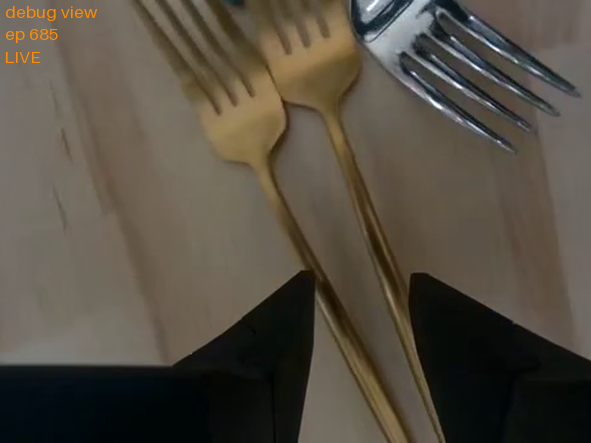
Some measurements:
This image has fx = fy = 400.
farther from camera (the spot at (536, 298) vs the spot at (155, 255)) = the spot at (155, 255)
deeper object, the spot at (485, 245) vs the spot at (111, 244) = the spot at (111, 244)
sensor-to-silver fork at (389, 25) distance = 11.0 cm
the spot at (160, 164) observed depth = 13.5 cm
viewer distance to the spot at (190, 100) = 12.9 cm
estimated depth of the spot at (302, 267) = 12.9 cm
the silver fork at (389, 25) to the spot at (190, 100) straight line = 6.4 cm
